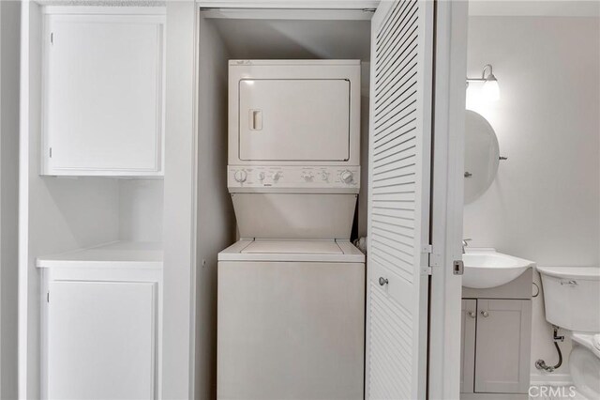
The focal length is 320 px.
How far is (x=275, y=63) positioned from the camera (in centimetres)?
196

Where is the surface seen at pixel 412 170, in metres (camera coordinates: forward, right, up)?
(1.09, 0.38, 0.10)

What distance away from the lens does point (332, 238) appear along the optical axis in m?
2.22

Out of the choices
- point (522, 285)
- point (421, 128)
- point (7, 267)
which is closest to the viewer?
point (421, 128)

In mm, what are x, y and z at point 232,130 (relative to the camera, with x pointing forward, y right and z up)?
(1982, -412, 424)

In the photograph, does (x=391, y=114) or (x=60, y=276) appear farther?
(x=60, y=276)

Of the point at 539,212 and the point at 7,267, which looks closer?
the point at 7,267

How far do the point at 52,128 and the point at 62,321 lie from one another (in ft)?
3.31

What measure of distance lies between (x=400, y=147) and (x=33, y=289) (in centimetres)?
193

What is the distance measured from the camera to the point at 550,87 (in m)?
2.34

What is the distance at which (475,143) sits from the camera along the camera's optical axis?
2.37 meters

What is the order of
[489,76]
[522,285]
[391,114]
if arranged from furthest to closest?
[489,76] → [522,285] → [391,114]

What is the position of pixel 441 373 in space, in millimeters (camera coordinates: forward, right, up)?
(1033, 452, -555)

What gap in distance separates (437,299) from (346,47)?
1.72 metres

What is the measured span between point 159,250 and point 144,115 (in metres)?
0.84

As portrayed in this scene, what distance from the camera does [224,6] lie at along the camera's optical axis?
157 cm

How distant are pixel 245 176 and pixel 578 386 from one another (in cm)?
253

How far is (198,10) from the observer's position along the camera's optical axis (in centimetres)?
159

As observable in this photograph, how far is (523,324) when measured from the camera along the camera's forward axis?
191cm

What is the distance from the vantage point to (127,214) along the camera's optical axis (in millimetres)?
2297

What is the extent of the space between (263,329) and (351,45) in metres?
1.81

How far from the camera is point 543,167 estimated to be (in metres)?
2.36

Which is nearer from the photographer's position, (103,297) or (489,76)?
(103,297)
